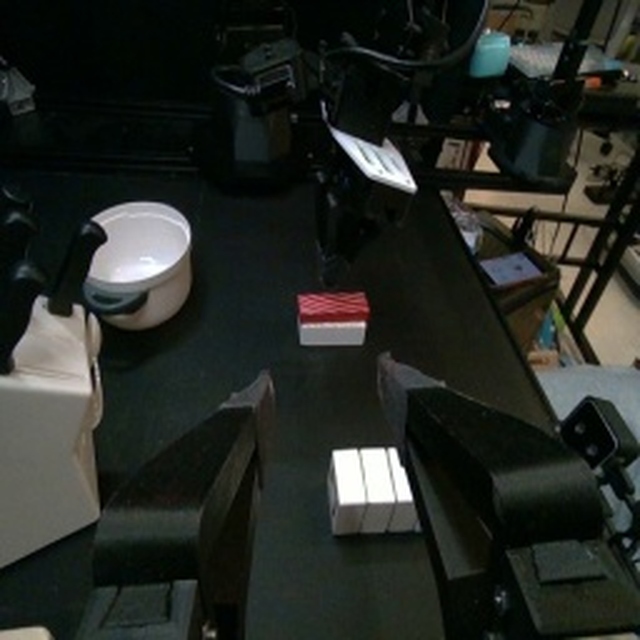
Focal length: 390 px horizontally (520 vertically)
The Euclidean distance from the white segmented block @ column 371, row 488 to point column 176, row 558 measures 0.262 m.
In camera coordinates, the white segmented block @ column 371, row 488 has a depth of 0.312 m.
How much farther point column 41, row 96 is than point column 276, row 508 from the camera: 0.396 m.
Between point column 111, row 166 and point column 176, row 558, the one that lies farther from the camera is point column 111, row 166.
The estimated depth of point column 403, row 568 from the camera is 0.316 m.
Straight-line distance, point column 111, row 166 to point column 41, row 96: 0.241 m.
